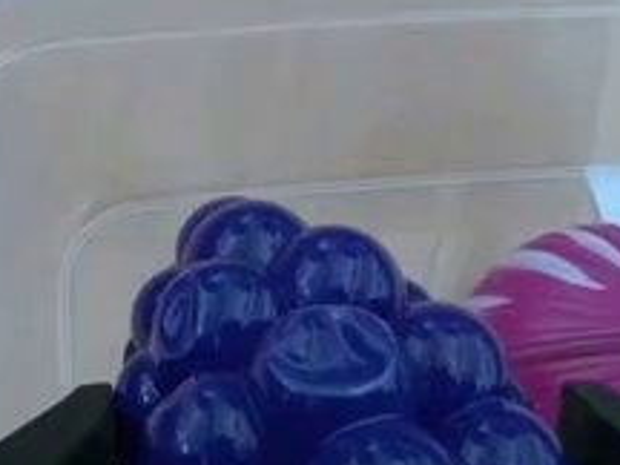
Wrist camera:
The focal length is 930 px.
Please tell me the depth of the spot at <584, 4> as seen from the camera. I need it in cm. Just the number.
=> 16.0
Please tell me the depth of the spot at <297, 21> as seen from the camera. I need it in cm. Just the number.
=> 15.0
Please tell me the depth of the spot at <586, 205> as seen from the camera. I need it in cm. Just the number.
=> 19.1
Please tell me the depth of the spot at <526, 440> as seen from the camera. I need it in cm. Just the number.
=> 8.3
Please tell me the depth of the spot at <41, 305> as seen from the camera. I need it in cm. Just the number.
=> 16.3
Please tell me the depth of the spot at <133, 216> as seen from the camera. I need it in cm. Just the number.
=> 17.2
